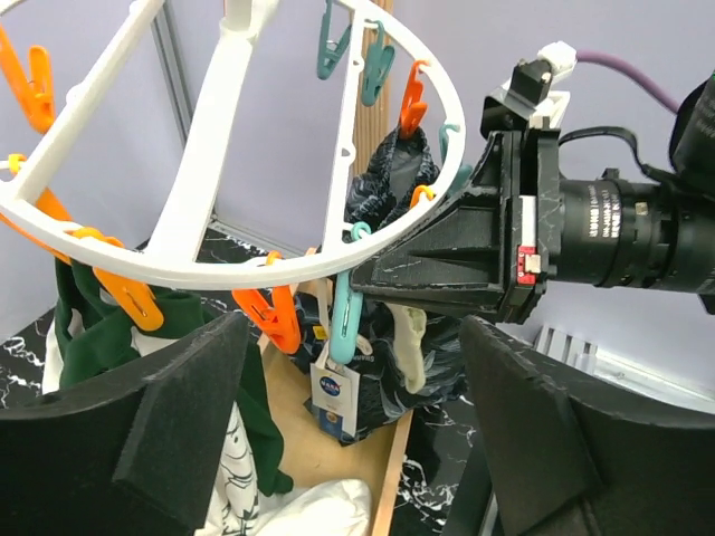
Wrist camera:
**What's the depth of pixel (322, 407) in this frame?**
0.556 m

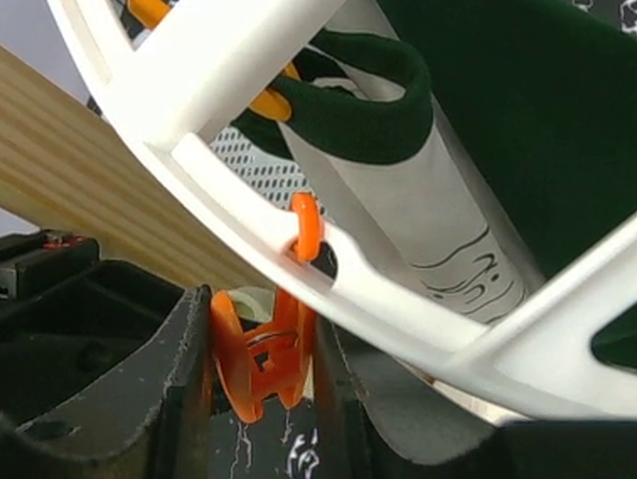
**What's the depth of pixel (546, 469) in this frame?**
0.035 m

